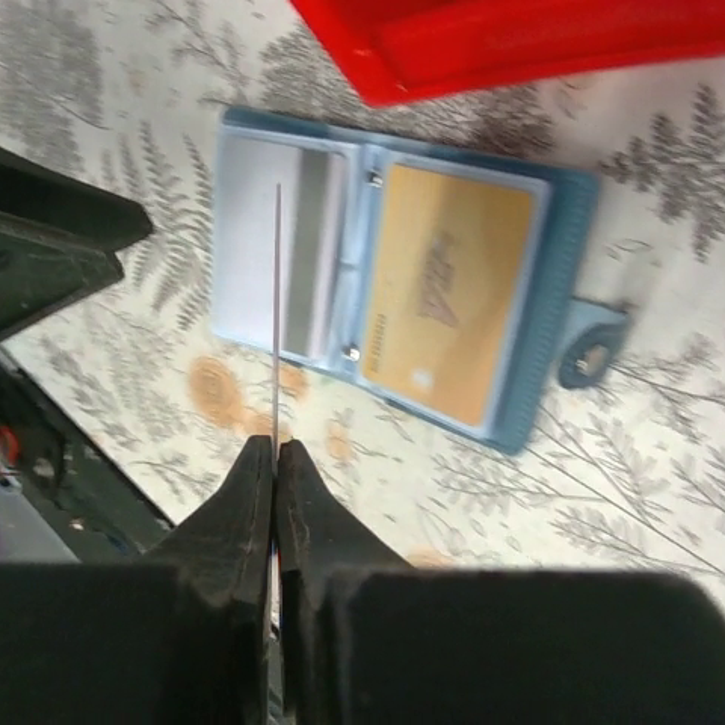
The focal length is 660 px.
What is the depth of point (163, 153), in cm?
31.6
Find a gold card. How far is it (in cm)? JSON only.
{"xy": [455, 219], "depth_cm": 22.0}
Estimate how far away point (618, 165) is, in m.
0.19
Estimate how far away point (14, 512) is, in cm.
57.5
